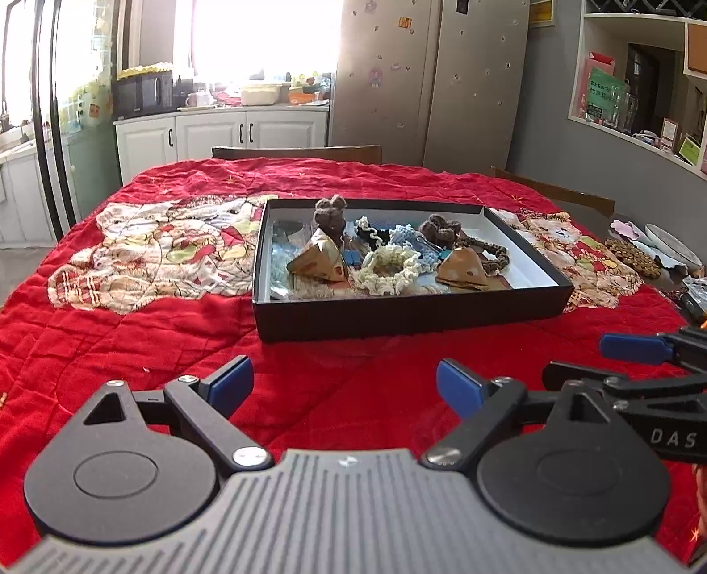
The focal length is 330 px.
[request] When you look at this picture and think about how far things are from the camera, which would you say is nearer, the quilted red cloth @ 307,398 or the shallow rectangular black box @ 410,316?
[reply] The quilted red cloth is in front.
[request] When you look at this picture and think about how far things are from the camera, which would you say is nearer, pixel 563,352 or pixel 587,311?
[reply] Pixel 563,352 is in front.
[request] When you look at this picture and think about how far things are from the camera, which would you say is nearer, the cream ruffled scrunchie @ 388,267 or pixel 82,176?
[reply] The cream ruffled scrunchie @ 388,267 is in front.
